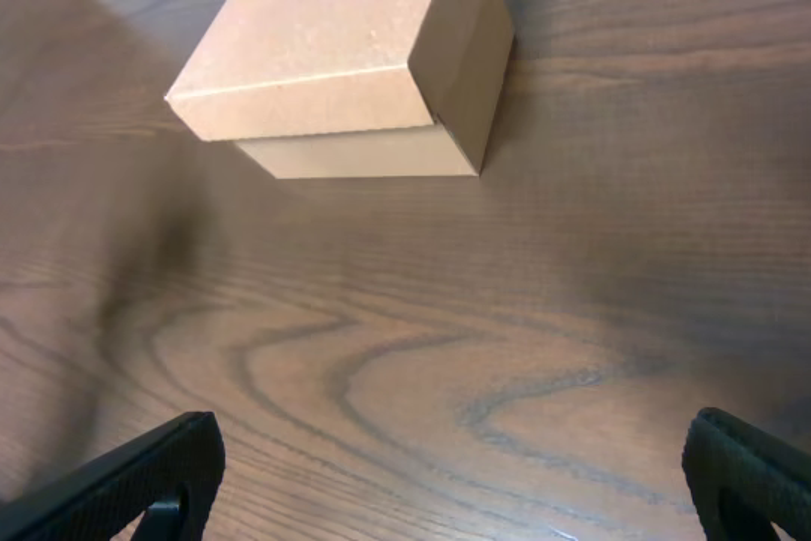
### To aim the TCP right at the box at (346, 84), is that up or down in the image? Return JSON.
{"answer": "up"}

### how far sideways is the box at (346, 84) from the tool tip
Give it in millimetres. Return JSON. Positive means right.
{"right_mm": -60}

### How deep is the box at (346, 84) relative to the fingertips, in the gripper's pointing direction? Give it in millimetres. Return JSON.
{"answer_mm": 216}

